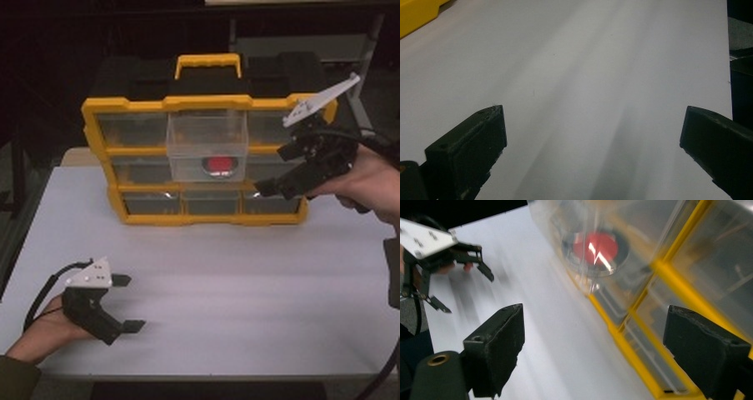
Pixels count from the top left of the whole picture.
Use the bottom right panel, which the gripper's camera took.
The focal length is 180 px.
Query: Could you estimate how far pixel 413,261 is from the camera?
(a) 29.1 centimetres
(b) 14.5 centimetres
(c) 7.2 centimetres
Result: (a)
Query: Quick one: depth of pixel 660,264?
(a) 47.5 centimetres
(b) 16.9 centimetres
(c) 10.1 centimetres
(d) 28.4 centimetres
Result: (b)
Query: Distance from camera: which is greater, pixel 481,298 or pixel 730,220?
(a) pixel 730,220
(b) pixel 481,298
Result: (b)
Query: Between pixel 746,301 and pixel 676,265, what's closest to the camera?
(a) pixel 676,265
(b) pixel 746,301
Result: (b)
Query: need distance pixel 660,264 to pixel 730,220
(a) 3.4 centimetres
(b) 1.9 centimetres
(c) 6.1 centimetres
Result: (c)
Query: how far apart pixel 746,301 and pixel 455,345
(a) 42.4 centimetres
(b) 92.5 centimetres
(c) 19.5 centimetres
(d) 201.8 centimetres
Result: (a)
